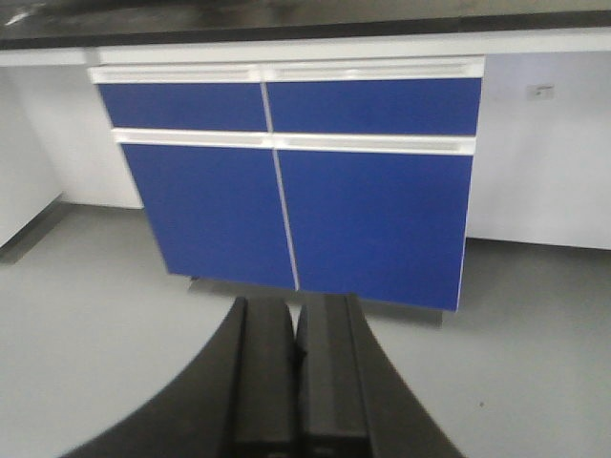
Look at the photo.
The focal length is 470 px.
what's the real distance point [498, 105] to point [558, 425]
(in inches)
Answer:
It comes to 28.0 inches.
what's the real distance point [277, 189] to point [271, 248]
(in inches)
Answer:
It comes to 7.4 inches.
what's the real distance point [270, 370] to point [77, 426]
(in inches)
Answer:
It comes to 48.4 inches.
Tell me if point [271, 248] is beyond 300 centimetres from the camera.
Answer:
no
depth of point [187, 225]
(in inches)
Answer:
It's 48.4 inches away.
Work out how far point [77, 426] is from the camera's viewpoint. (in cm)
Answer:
110.6 centimetres, roughly.
